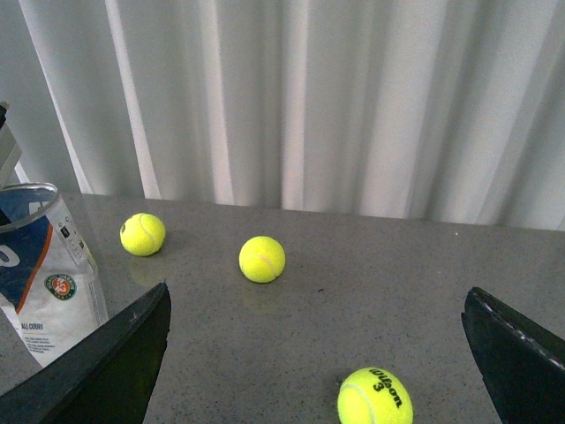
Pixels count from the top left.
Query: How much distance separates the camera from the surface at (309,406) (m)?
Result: 0.361 meters
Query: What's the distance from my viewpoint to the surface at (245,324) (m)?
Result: 0.455 meters
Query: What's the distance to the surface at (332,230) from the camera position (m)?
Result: 0.651 meters
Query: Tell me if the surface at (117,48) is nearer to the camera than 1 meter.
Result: yes
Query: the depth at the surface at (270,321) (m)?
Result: 0.460 meters
